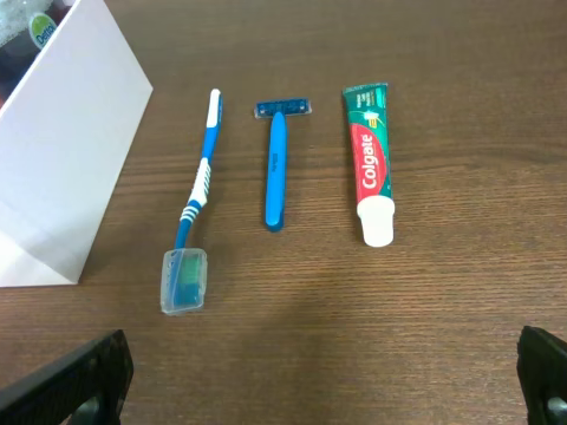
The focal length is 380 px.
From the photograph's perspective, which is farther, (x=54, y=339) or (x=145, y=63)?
(x=145, y=63)

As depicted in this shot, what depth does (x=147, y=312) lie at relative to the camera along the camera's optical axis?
0.746ft

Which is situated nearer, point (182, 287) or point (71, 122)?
point (182, 287)

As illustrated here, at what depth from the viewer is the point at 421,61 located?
1.019ft

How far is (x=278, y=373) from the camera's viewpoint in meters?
0.19

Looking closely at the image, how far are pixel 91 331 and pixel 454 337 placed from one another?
0.654ft

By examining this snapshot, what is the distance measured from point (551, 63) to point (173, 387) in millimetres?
346

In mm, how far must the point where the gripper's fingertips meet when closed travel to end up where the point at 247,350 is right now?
118

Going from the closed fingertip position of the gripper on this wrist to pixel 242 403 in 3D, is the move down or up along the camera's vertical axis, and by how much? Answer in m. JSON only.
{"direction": "down", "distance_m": 0.059}

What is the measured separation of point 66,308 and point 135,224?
0.210 ft

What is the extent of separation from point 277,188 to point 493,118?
0.16 meters

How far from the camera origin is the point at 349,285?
0.696 feet

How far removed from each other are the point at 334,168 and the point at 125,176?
157 millimetres

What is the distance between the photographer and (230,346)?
0.21 meters

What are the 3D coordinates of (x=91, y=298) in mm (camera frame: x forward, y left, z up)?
(240, 115, -52)

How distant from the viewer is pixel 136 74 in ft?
1.06

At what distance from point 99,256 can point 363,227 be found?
17.1 cm

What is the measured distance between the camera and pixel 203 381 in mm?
198

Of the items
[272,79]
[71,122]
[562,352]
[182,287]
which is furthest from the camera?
[272,79]

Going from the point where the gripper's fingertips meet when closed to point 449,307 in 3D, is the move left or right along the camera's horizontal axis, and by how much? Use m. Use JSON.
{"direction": "right", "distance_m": 0.079}

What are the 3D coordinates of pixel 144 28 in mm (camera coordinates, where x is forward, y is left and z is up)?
(425, 149, 199)

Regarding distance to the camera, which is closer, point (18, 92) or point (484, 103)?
point (18, 92)

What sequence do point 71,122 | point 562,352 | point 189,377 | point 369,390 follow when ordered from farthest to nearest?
point 71,122, point 189,377, point 369,390, point 562,352

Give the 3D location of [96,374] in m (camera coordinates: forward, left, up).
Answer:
(0.087, 0.041, -0.036)

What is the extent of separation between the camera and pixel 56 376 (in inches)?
3.01

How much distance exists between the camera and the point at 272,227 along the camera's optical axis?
0.772ft

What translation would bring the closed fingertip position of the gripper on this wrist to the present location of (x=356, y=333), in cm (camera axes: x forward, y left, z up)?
(10.1, -3.0, -2.8)
